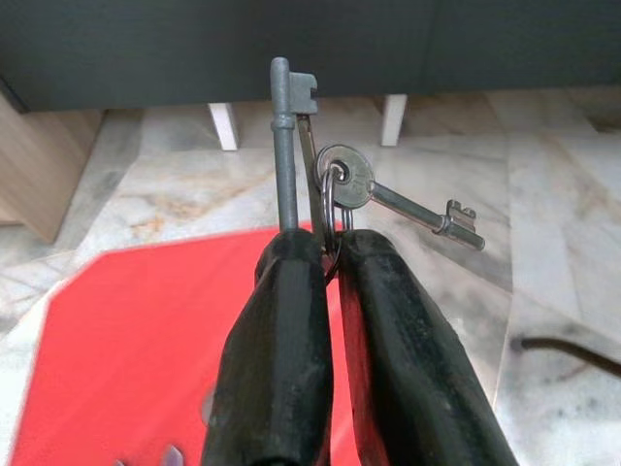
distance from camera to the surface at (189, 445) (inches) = 9
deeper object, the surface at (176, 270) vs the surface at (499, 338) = surface at (499, 338)
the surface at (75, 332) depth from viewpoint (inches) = 11
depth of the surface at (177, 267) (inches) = 12
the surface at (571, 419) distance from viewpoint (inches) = 25
